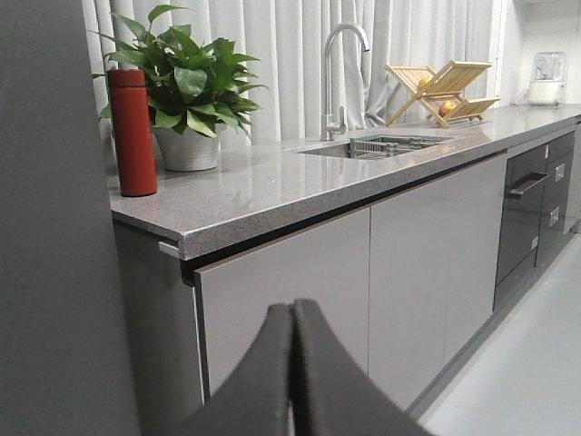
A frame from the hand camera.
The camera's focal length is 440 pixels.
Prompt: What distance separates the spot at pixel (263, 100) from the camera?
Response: 1.56 m

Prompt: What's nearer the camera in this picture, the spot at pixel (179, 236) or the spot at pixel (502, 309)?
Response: The spot at pixel (179, 236)

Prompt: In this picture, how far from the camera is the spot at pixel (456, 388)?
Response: 1.48 m

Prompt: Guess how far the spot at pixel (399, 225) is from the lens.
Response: 1.08 m

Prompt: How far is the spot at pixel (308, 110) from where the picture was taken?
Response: 1.73 m

